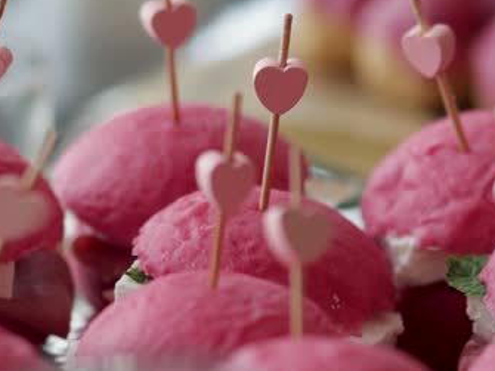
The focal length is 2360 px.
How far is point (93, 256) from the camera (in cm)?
59.9
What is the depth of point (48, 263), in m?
0.569
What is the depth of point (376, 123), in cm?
91.2
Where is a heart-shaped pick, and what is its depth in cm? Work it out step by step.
Location: (296, 234)
Edges: (263, 223), (328, 243)
Apparent size = √((328 - 263)² + (243 - 223)²) = 68 px
Real size ≈ 1.3 cm
Depth = focal length · real size / apparent size = 2360 · 1.3 / 68 = 45.1 cm
